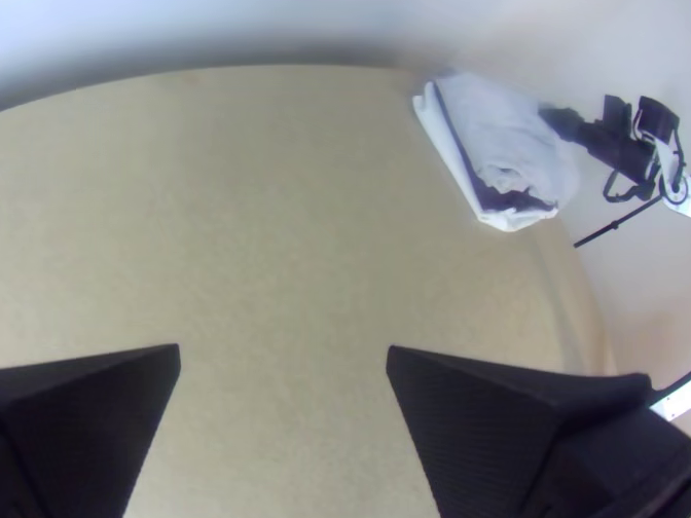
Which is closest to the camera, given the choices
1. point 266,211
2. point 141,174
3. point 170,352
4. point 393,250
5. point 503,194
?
point 170,352

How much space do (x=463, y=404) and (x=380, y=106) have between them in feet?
1.384

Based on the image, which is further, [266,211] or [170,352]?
[266,211]

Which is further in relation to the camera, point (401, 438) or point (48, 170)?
point (401, 438)

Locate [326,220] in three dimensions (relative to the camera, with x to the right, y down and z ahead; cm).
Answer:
(-1.6, -3.3, 30.4)

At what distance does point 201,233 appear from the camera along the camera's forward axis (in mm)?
239

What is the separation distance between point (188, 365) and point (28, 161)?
0.663ft

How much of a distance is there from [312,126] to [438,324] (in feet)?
0.757

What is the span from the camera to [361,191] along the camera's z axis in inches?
13.39

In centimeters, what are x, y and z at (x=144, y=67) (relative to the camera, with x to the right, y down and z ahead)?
(-30.3, -31.1, 43.5)

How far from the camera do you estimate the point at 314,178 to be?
12.45 inches

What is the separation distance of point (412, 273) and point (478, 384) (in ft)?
0.871

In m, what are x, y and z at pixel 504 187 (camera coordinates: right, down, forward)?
(0.209, -0.091, 0.423)

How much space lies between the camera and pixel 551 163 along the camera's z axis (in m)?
0.464

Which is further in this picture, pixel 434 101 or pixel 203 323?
pixel 434 101

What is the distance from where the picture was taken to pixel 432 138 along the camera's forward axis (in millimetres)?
448

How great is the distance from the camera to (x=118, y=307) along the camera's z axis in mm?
189

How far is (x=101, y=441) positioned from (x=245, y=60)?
64.8 centimetres

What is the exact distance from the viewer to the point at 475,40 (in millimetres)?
799

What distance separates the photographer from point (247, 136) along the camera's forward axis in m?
0.297

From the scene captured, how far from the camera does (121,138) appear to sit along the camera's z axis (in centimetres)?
23.2

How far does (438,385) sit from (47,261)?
23.5cm

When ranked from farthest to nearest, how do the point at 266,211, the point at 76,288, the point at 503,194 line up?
the point at 503,194 → the point at 266,211 → the point at 76,288
